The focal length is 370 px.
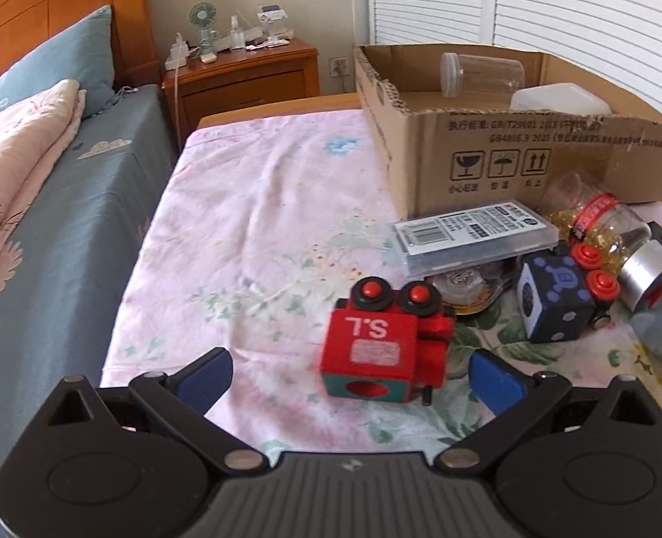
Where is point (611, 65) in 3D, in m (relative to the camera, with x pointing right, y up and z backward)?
(0.463, 0.341, -0.407)

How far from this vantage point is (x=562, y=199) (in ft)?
0.633

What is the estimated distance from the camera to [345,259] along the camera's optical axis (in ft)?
0.690

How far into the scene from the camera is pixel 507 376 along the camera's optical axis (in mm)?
103

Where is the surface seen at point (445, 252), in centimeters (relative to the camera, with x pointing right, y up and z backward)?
(5.5, 0.8, -17.3)

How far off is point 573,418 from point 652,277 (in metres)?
0.117

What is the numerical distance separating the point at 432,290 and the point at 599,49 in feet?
2.042

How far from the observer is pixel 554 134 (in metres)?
0.180

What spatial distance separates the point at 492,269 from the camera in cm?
18.1

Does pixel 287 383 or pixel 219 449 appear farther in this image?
pixel 287 383

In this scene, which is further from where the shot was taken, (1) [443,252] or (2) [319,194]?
(2) [319,194]

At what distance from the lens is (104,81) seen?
819 mm

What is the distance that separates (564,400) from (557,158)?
175 mm

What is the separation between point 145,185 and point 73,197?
0.182 metres

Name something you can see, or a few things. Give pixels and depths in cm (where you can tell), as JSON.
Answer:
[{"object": "clear labelled case", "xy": [475, 235]}, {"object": "white plastic container", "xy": [558, 99], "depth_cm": 24.4}, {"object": "red toy train", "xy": [385, 344], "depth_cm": 13.3}, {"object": "bed", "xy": [35, 210]}, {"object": "clear jar", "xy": [481, 73]}, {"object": "cardboard box", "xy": [519, 150], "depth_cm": 18.7}]

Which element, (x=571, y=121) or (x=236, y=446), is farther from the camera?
(x=571, y=121)

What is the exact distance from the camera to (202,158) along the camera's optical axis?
0.327 m

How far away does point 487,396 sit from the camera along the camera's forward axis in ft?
0.378
